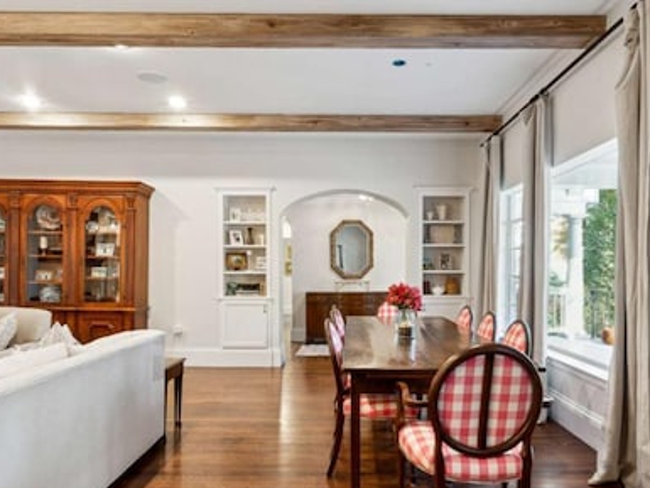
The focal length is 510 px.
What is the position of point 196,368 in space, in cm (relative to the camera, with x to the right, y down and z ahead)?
(-159, 157, 650)

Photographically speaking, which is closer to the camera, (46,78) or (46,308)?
(46,78)

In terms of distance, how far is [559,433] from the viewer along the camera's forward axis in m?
3.83

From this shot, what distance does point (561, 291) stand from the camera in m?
4.57

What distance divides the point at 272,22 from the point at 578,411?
353 cm

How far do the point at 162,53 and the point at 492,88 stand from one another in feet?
9.72

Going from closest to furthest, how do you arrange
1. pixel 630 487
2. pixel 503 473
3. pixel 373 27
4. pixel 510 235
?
pixel 503 473 < pixel 630 487 < pixel 373 27 < pixel 510 235

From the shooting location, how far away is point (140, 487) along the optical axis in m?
2.98

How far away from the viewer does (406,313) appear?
3.67 meters

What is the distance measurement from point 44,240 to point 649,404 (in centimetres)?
638

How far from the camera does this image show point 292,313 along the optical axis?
362 inches

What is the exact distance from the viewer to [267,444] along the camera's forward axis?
12.0ft

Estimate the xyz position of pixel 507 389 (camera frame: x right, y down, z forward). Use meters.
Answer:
(0.74, 0.59, 2.02)

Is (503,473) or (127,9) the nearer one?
(503,473)

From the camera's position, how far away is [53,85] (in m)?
5.00

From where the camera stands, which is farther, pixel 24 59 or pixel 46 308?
pixel 46 308

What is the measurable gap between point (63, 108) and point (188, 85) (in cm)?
174

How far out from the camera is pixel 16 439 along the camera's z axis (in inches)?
82.6

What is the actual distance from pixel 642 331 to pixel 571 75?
215cm

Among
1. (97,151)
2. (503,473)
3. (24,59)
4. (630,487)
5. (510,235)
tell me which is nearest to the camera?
(503,473)

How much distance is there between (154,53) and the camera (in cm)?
417

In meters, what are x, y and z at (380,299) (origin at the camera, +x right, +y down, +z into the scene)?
(0.95, 0.94, 8.51)

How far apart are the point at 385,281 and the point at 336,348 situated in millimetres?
6039
